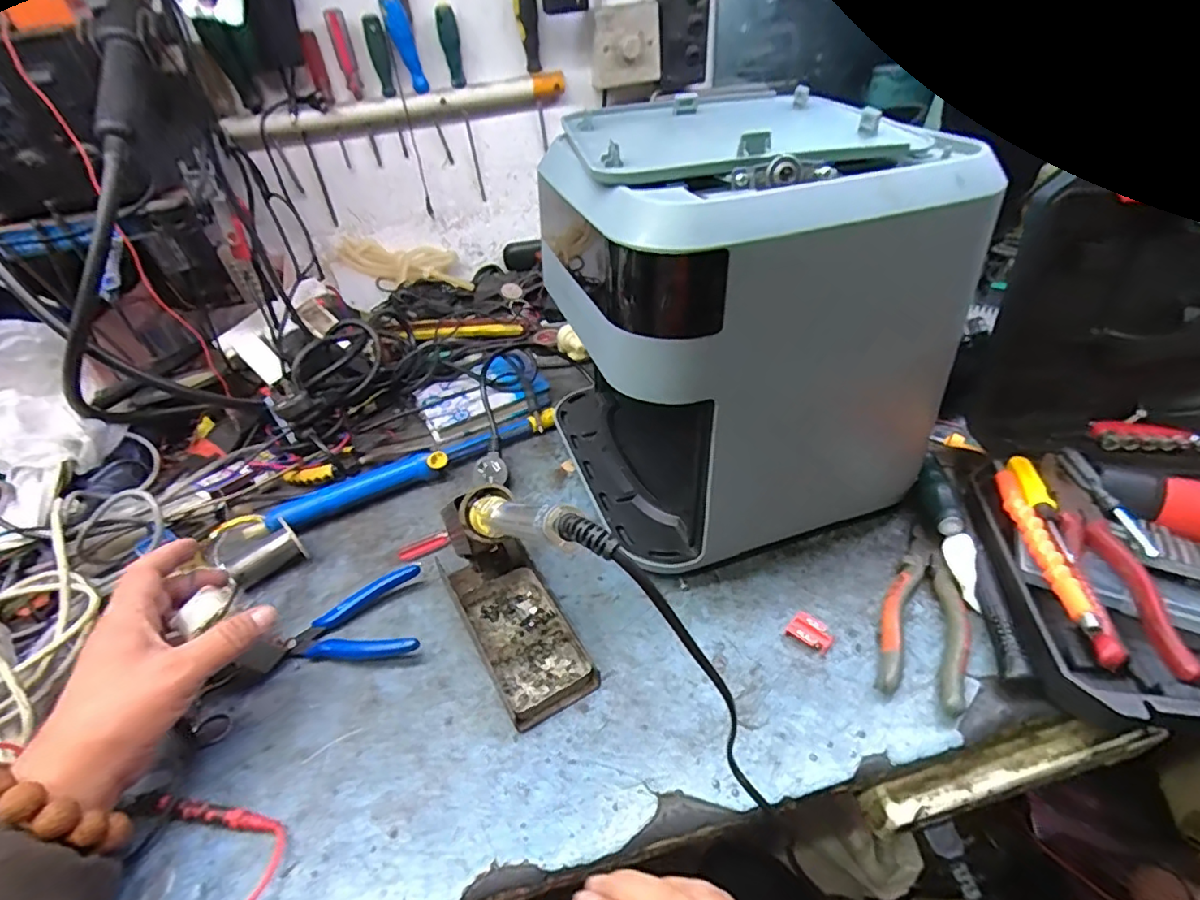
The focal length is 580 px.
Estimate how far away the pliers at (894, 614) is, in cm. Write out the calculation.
Opposite edges: (915, 526), (954, 718)
Real span across the line of sight ≈ 15.0 cm
Span in pixels = √((954 − 915)² + (718 − 526)²) = 196 px
Distance from the camera = focal length × real span / span in pixels = 580 × 15.0 / 196 = 44.4 cm
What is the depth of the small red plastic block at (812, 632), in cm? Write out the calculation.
Opposite edges: (789, 620), (833, 644)
Real span across the line of sight ≈ 3.7 cm
Span in pixels = √((833 − 789)² + (644 − 620)²) = 50 px
Distance from the camera = focal length × real span / span in pixels = 580 × 3.7 / 50 = 42.9 cm
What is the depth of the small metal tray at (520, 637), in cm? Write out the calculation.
Opposite edges: (471, 563), (551, 717)
Real span across the line of sight ≈ 13.5 cm
Span in pixels = √((551 − 471)² + (717 − 563)²) = 174 px
Distance from the camera = focal length × real span / span in pixels = 580 × 13.5 / 174 = 45.0 cm
